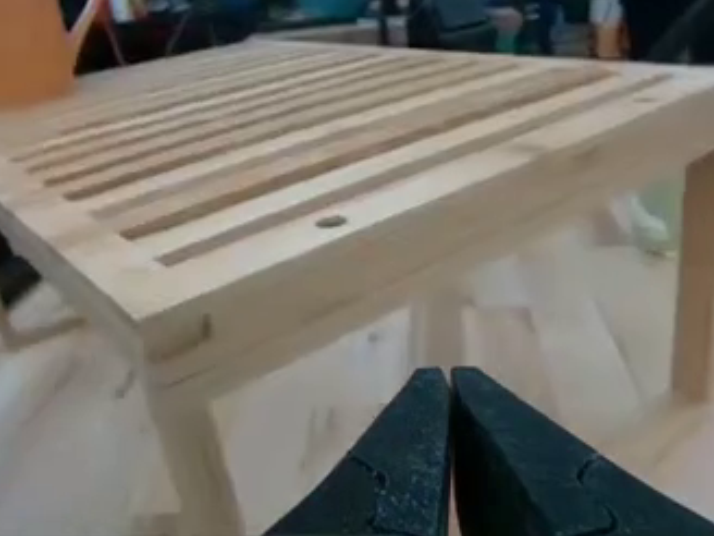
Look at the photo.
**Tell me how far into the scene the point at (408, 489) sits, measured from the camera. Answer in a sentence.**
The range from the camera to the point at (408, 489) is 2.6 inches.

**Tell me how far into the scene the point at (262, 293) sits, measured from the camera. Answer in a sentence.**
The range from the camera to the point at (262, 293) is 6.4 inches.

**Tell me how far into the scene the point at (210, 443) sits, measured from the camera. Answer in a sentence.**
The range from the camera to the point at (210, 443) is 6.5 inches.

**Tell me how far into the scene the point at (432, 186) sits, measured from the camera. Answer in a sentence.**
The range from the camera to the point at (432, 186) is 7.8 inches.

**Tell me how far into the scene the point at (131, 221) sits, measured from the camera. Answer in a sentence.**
The range from the camera to the point at (131, 221) is 8.0 inches.

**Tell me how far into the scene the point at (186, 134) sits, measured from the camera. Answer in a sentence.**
The range from the camera to the point at (186, 134) is 11.6 inches.

